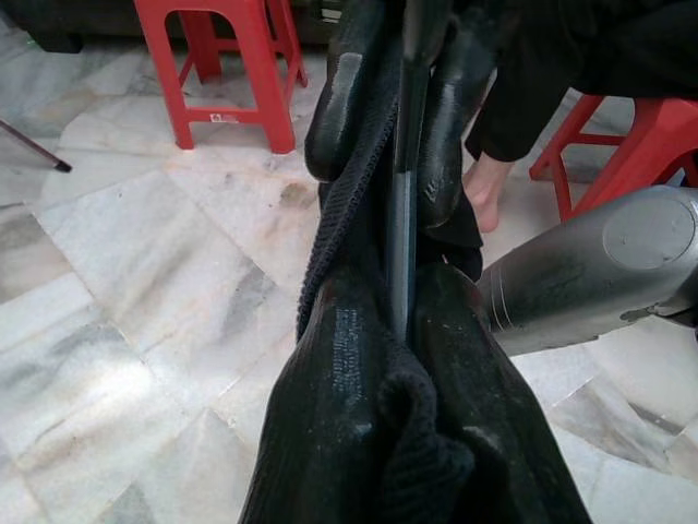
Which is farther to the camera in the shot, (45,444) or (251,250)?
(251,250)

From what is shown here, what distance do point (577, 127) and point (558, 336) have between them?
2.840 feet

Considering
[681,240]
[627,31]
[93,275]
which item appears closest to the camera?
[681,240]

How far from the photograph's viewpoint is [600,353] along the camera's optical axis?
93.9cm

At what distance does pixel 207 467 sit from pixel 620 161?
950 millimetres

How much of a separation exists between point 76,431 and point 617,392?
107.8 cm

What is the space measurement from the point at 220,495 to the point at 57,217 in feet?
2.645

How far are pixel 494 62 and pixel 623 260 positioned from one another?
22.8 centimetres

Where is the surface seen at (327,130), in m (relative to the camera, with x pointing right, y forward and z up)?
(-0.007, 0.111, 0.032)

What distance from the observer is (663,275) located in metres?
0.273

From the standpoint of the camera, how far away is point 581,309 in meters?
0.318

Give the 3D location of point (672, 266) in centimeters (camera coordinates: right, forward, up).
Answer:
(19.3, 26.9, -0.6)

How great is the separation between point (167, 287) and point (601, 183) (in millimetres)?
946

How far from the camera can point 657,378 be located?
0.915 metres

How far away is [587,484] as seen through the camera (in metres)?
0.815

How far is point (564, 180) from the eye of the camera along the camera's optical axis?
1.027 m

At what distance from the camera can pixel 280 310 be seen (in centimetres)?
98.0

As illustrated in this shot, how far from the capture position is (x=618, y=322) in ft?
1.022

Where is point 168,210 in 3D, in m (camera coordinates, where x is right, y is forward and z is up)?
(-0.480, 1.122, 0.121)

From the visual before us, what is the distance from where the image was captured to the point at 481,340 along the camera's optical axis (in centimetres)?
6.6

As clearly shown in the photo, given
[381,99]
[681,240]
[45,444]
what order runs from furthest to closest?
[45,444]
[681,240]
[381,99]

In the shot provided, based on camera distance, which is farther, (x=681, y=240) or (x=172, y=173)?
(x=172, y=173)

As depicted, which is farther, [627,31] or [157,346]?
[157,346]
